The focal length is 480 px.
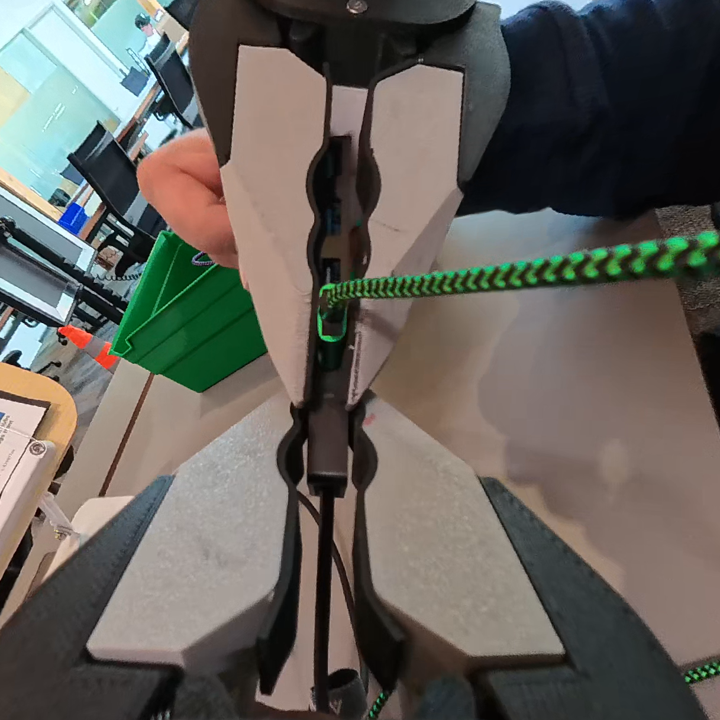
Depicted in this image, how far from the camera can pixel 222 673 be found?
60 millimetres

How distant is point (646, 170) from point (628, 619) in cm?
26.3

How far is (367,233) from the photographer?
126 millimetres

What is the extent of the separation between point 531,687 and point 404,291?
0.070 metres

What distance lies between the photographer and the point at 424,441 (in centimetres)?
10.5

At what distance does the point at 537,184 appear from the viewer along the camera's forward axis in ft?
0.890

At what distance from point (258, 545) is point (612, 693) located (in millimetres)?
53

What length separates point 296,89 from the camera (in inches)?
5.54

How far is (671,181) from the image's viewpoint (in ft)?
0.899

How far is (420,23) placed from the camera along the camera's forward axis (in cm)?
15.3

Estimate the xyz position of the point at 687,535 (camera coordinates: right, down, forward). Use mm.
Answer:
(123, 68, 180)

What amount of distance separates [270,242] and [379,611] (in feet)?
0.291

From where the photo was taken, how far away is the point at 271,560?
7.2 cm

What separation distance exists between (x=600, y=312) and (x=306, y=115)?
0.634 feet

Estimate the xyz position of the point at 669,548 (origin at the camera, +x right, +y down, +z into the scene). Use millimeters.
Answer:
(117, 73, 181)

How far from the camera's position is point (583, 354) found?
0.841 ft

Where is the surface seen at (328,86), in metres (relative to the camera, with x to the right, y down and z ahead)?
(-0.010, -0.073, 0.143)
